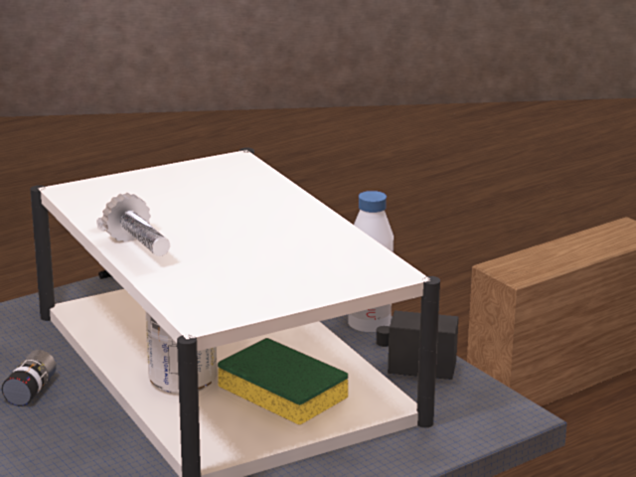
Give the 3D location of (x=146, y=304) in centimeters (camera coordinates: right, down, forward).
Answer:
(-15.8, 6.1, 133.4)

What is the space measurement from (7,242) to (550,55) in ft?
6.525

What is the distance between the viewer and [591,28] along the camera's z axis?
478.4 centimetres

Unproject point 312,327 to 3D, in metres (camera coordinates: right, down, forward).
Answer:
(-0.006, 0.098, 1.589)

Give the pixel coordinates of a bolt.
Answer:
(133, 223)

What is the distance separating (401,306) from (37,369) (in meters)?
2.046

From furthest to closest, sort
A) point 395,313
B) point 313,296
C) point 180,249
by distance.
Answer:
point 395,313 → point 180,249 → point 313,296

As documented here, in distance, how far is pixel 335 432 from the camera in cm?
139.0

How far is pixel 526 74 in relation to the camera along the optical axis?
189.92 inches

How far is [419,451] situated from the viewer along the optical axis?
4.552 ft

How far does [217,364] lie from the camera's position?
4.960ft

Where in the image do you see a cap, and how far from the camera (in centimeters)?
(383, 336), 157.5 centimeters

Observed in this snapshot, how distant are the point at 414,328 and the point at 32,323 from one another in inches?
17.30

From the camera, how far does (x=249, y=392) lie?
1435 millimetres

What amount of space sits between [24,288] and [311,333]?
6.819ft

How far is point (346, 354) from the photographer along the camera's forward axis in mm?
1534

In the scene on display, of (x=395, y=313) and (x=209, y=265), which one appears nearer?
(x=209, y=265)

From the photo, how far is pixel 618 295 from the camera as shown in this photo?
10.025ft

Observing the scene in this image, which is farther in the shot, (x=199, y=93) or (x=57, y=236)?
(x=199, y=93)
